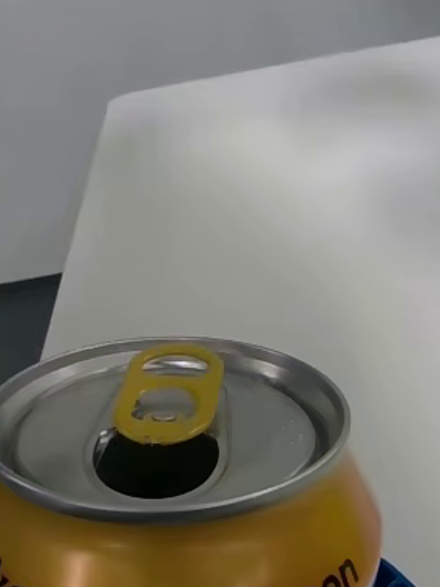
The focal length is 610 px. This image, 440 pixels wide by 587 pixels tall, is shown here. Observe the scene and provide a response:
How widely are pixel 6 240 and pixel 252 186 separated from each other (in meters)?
1.63

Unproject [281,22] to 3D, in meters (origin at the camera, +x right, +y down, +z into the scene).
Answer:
(0.169, -0.753, 1.785)

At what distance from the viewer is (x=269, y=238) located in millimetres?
475

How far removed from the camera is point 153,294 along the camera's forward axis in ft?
1.39

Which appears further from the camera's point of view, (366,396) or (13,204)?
(13,204)

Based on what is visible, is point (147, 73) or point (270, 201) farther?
point (147, 73)

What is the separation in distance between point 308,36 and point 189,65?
1.130 ft

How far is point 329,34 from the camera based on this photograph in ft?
5.95

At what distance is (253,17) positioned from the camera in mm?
1773

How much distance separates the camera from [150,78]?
1817 mm

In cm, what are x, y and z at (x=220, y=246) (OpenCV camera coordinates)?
(-0.1, -3.5, 47.5)

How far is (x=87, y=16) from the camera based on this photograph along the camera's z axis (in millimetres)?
1717

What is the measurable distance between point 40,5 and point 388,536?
5.850ft

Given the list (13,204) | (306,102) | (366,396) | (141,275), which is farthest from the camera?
(13,204)

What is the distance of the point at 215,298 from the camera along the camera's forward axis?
408mm

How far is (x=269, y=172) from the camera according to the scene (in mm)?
597

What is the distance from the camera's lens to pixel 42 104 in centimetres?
181.1

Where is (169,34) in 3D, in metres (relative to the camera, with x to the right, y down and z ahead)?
(-0.146, -0.722, 1.767)

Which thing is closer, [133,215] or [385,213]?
[385,213]

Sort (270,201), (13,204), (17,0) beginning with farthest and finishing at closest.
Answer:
(13,204), (17,0), (270,201)

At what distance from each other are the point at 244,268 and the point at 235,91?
50.4cm

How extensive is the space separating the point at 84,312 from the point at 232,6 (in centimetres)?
156.0

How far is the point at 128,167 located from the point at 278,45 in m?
1.30
